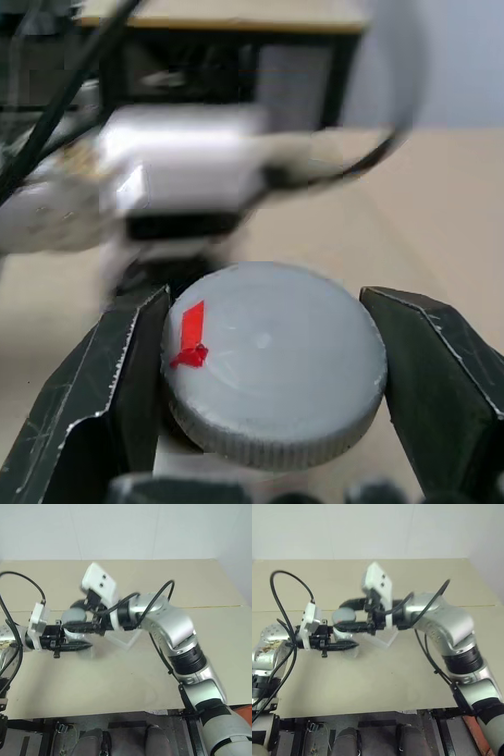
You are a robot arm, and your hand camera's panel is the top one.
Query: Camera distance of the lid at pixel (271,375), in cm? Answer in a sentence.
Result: Looking through the camera, the lid at pixel (271,375) is about 7.9 centimetres away.
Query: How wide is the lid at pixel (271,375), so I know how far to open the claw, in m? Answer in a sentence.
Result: From the image, the width of the lid at pixel (271,375) is estimated at 0.043 metres.
